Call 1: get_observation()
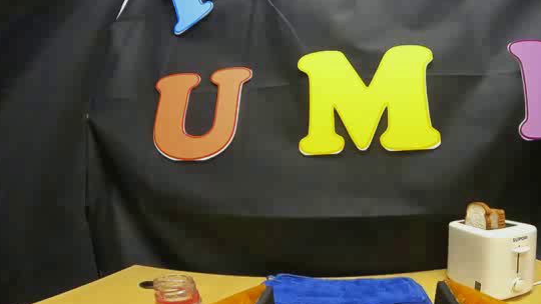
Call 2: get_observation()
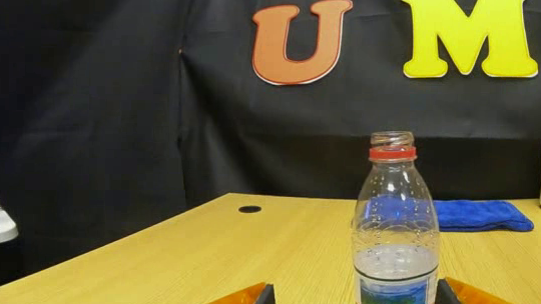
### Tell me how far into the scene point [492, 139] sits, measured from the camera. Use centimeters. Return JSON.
{"result_cm": 58.0}

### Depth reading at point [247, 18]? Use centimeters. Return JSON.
{"result_cm": 89.9}

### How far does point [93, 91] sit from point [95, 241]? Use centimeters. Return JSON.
{"result_cm": 43.8}

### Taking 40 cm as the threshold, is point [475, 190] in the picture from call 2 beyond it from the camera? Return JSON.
{"result": true}

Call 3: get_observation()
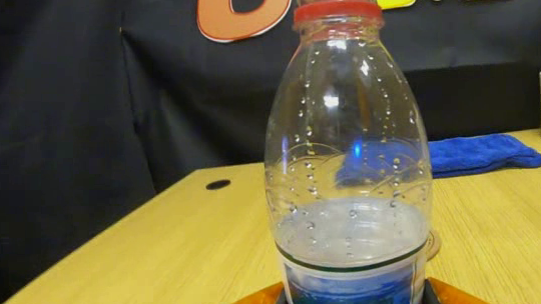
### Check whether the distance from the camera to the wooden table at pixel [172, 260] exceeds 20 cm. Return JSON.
{"result": true}

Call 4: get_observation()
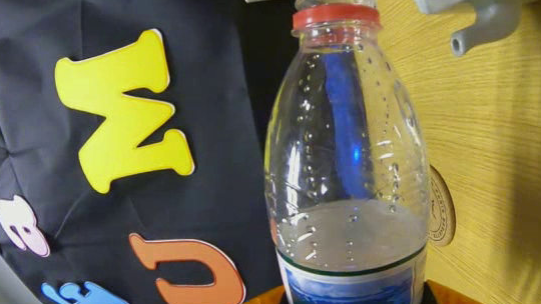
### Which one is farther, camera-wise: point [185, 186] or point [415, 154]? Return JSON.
{"result": "point [185, 186]"}

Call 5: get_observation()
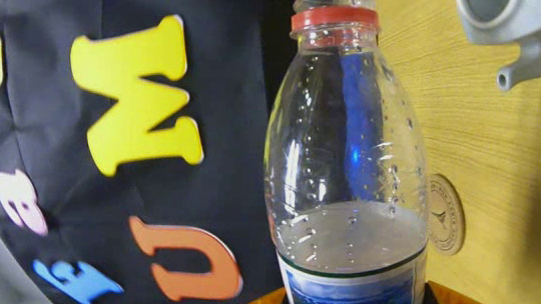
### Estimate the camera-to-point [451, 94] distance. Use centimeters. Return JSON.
{"result_cm": 22.1}

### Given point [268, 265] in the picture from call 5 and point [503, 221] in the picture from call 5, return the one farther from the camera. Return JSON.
{"result": "point [268, 265] in the picture from call 5"}

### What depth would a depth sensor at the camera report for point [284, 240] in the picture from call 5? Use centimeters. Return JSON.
{"result_cm": 9.7}

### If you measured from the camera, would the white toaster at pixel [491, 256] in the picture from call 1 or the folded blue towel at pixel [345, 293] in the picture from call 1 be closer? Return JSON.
{"result": "white toaster"}

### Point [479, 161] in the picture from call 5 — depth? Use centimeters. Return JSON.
{"result_cm": 18.7}

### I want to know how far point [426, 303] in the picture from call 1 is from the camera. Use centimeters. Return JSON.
{"result_cm": 43.1}

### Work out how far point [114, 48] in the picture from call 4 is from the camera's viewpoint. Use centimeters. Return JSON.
{"result_cm": 59.7}

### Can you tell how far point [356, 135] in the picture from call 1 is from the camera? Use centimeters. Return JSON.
{"result_cm": 70.0}

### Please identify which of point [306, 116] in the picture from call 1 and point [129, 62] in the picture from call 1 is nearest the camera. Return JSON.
{"result": "point [306, 116] in the picture from call 1"}

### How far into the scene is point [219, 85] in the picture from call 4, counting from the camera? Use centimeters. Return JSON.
{"result_cm": 61.7}

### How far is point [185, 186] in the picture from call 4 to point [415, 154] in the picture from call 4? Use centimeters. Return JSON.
{"result_cm": 65.0}

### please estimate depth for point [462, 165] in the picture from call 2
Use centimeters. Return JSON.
{"result_cm": 62.4}

